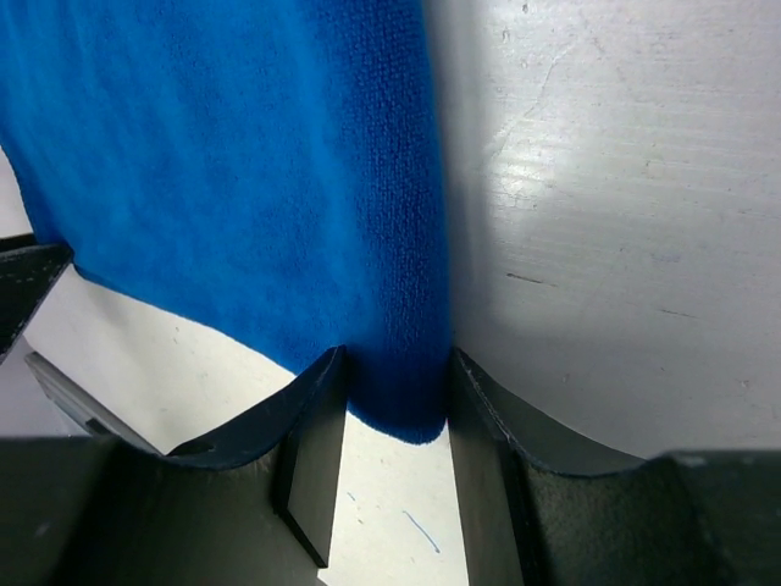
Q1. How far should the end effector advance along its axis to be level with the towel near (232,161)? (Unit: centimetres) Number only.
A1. 6

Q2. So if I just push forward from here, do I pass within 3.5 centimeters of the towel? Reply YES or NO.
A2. NO.

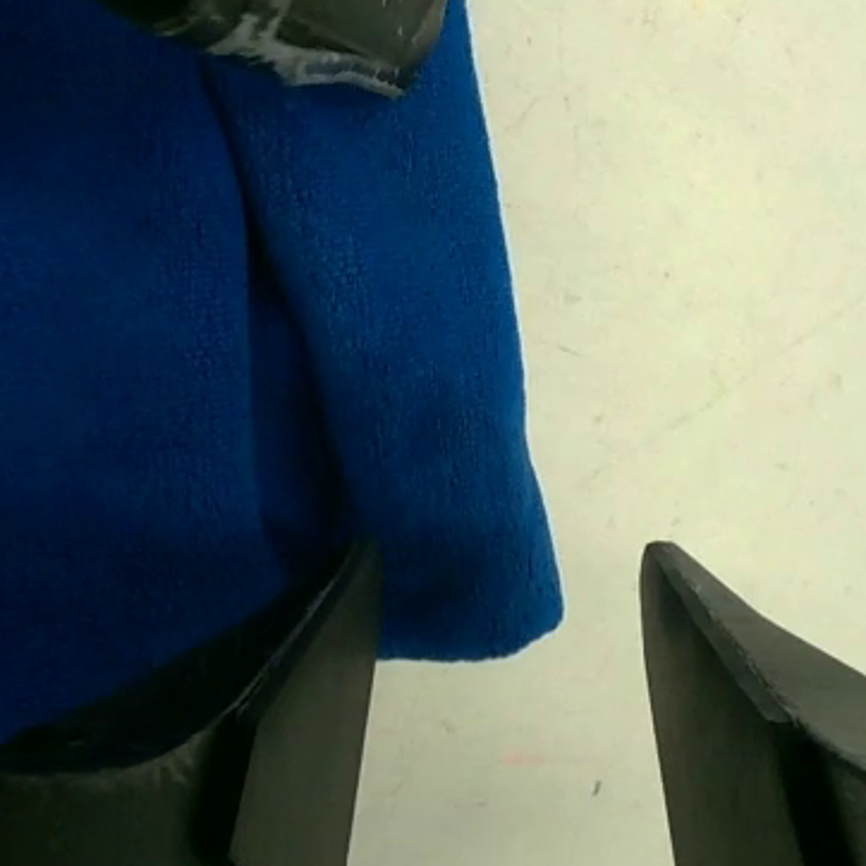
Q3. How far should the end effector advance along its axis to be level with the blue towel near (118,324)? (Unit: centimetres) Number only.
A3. 2

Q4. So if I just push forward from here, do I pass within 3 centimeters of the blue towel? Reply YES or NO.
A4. NO.

